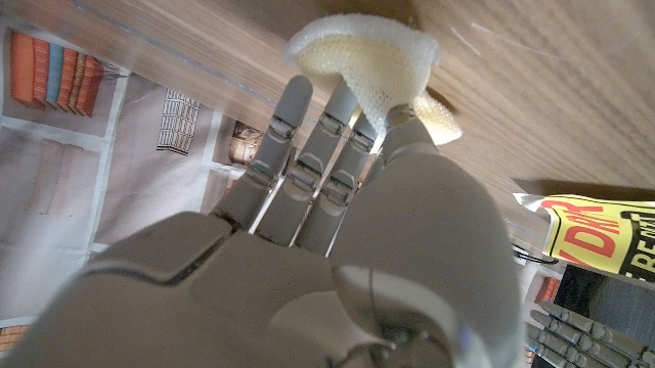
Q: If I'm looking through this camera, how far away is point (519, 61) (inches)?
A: about 3.7 inches
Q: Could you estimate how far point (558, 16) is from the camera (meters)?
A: about 0.073 meters
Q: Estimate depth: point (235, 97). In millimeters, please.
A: about 311 millimeters
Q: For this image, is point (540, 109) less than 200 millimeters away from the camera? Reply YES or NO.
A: YES
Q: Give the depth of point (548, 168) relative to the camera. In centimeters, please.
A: about 16.8 centimeters
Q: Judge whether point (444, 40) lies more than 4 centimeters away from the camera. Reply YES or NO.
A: YES
